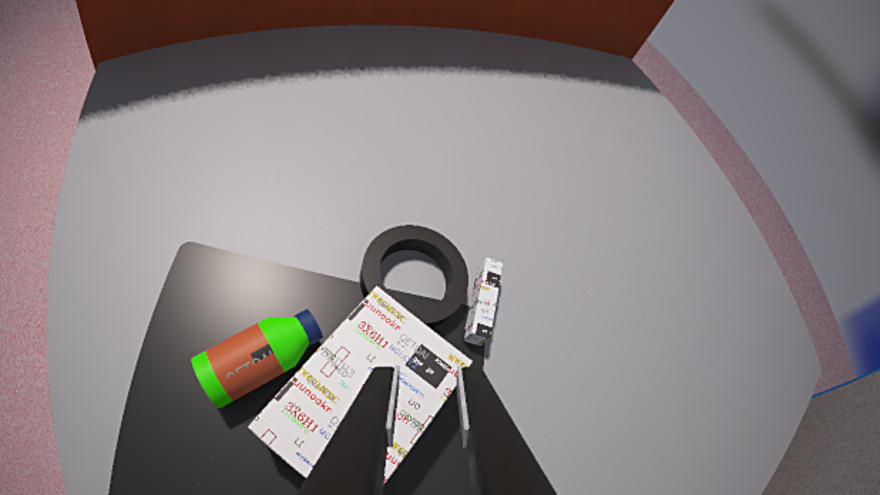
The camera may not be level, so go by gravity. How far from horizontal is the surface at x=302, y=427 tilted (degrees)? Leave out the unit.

0

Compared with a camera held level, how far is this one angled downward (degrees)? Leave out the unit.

55

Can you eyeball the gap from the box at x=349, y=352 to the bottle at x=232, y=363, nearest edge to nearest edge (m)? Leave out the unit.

0.011

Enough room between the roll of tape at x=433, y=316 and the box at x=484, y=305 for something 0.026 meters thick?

no

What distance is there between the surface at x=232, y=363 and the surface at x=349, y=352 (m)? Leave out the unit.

0.098

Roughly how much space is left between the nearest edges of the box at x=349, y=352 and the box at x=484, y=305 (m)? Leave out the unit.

0.042

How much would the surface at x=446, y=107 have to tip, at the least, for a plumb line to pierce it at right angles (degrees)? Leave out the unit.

0

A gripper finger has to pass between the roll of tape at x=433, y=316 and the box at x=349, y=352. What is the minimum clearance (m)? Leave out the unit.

0.005

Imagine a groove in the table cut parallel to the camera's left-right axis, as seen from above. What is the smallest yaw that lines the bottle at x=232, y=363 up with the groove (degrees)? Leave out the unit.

38

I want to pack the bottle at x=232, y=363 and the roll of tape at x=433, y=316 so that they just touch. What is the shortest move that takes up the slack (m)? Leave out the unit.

0.060

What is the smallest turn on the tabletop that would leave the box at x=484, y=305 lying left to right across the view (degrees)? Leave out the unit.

77

